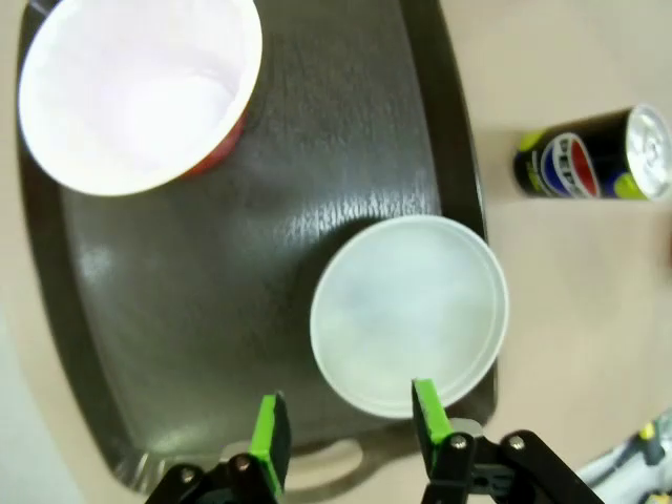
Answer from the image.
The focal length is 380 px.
Give me the range from the camera to the point at column 265, row 374. A rough figure will do. Spell it out. Answer: nine inches
How far does the camera sit from the point at column 572, row 353? A rough figure will do. Spell it out. Answer: eleven inches
So how far away from us is the point at column 62, row 408 in this picture? A rough figure will do. Spell it out. Answer: eight inches
